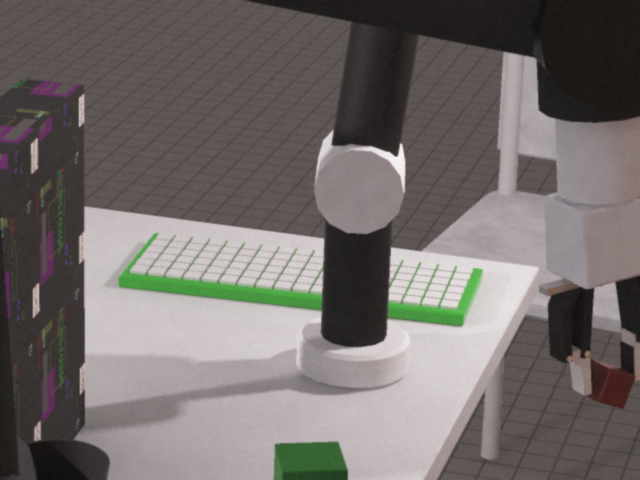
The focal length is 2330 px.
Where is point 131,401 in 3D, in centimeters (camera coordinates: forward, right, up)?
(214.1, -17.3, -14.8)

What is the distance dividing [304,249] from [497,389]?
1.364 m

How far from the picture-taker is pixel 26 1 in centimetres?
633.0

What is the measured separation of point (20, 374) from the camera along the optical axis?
189.0 centimetres

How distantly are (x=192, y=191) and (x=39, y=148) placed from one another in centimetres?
309.3

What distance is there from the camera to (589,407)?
402.1cm

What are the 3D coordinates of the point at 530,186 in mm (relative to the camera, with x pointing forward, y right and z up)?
(5070, 457, 116)

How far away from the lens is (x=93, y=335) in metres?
2.279

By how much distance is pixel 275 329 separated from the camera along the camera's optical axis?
2308 millimetres

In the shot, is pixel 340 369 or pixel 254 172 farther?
pixel 254 172

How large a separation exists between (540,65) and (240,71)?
4.219 metres

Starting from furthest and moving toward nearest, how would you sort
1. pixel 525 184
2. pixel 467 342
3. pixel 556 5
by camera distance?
pixel 525 184 → pixel 467 342 → pixel 556 5

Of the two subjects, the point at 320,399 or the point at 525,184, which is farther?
the point at 525,184

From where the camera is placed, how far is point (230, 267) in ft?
7.916

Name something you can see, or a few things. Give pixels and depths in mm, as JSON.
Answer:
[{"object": "keyboard", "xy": [291, 277], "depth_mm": 2392}]

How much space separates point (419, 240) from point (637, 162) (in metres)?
3.132

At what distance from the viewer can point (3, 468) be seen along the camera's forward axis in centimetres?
160.1

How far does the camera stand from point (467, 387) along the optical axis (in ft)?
7.201
